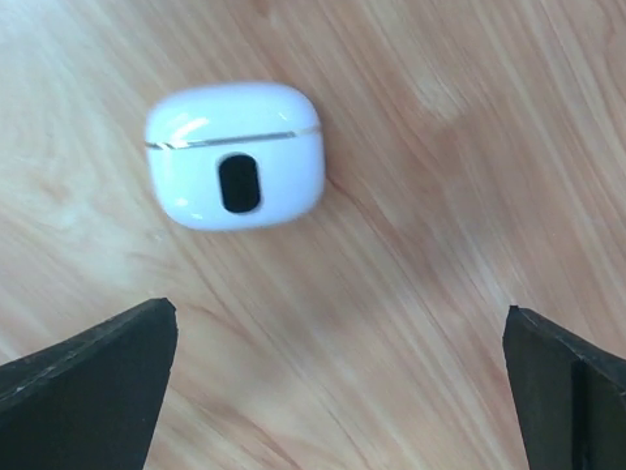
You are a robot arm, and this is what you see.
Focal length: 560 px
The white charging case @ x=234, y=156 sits 16.5 centimeters from the camera.
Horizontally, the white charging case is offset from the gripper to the left.
